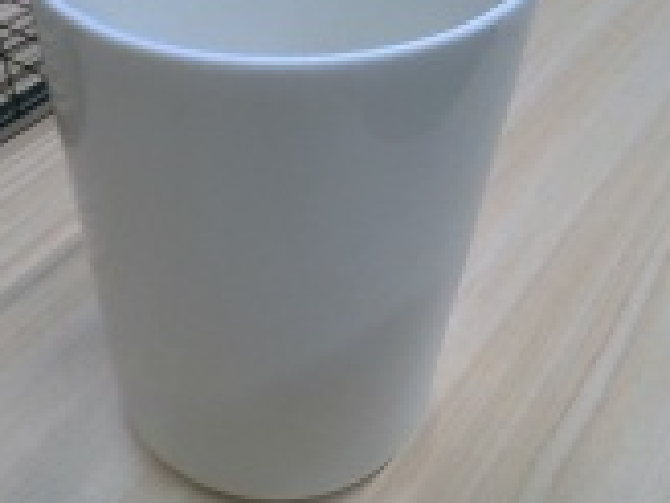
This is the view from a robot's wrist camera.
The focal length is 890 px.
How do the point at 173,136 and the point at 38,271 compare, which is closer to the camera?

The point at 173,136

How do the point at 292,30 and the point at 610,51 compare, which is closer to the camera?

The point at 292,30

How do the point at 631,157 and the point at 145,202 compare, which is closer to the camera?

The point at 145,202

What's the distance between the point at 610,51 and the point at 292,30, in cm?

16.0 cm

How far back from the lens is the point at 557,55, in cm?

29.3 cm

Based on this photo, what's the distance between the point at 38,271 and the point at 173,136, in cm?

11.6 cm

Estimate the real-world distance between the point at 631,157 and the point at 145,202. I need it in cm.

17.4 cm

